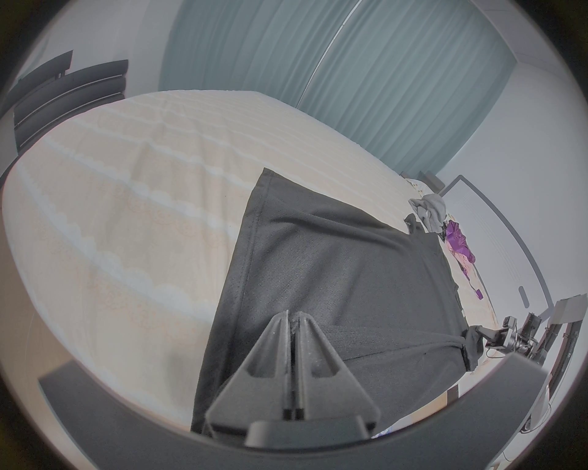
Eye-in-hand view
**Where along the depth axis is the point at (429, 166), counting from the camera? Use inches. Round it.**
55 inches

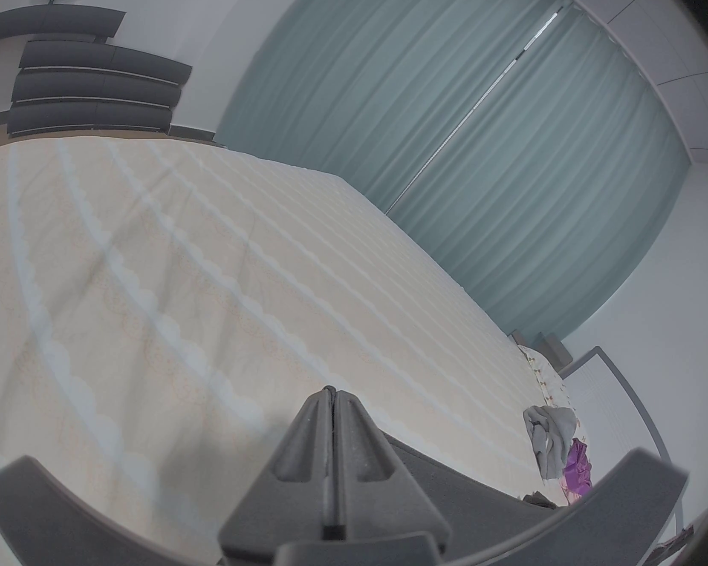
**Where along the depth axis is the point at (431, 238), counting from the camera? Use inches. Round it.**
56 inches

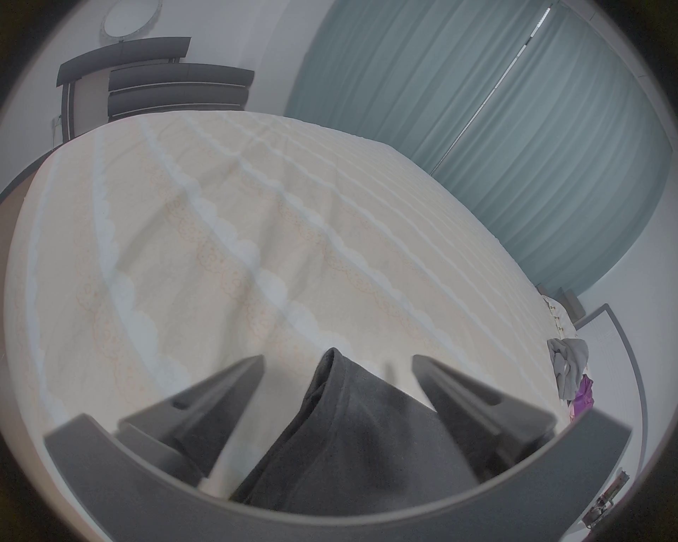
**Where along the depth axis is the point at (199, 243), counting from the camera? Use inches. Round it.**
4 inches

